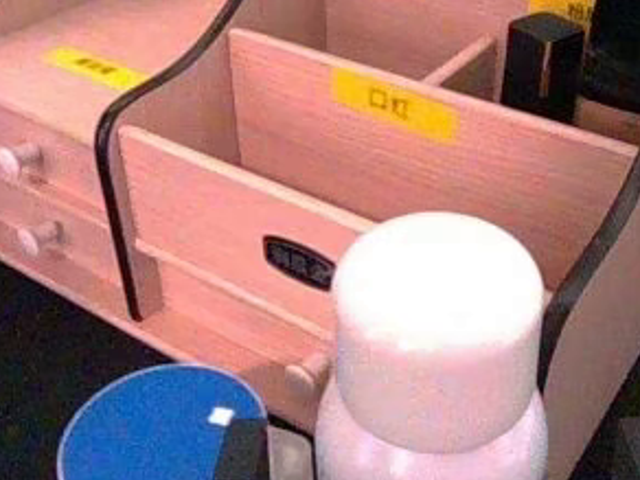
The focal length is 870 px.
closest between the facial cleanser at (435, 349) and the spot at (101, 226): facial cleanser at (435, 349)
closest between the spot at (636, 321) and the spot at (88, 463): spot at (88, 463)
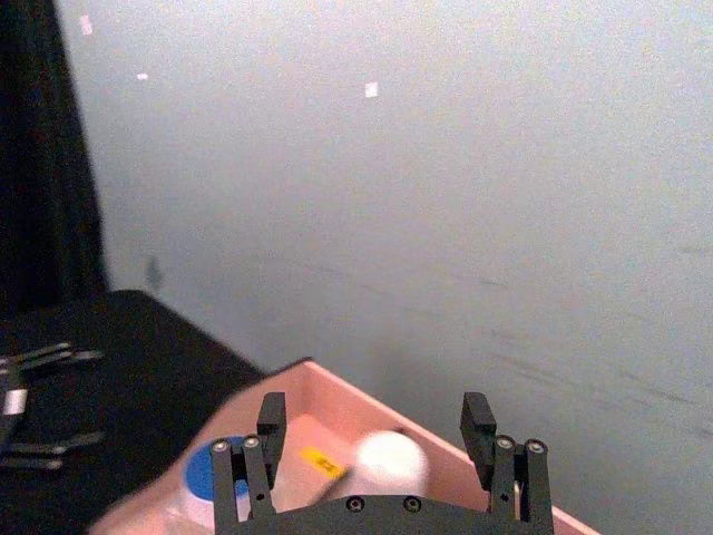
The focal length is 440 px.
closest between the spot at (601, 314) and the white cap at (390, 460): white cap at (390, 460)
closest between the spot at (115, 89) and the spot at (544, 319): spot at (544, 319)
